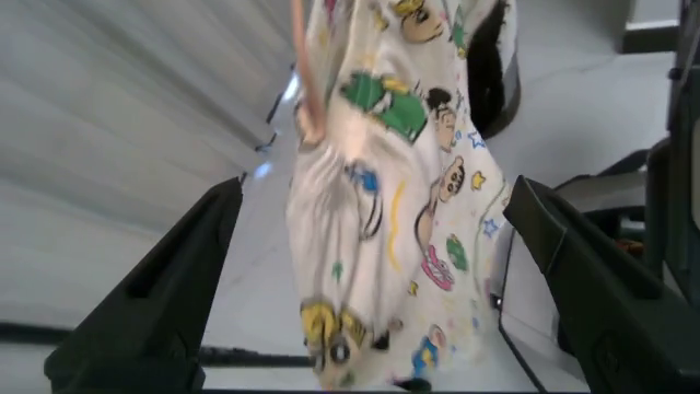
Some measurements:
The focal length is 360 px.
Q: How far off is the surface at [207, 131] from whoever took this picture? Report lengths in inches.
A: 48.6
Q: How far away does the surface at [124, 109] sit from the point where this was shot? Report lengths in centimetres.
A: 96.9
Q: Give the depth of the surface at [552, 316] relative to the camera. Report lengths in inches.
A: 26.1
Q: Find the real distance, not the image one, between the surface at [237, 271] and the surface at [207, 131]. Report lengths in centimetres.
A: 58.1
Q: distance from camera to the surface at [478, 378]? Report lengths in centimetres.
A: 88.8
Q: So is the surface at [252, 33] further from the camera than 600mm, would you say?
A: yes
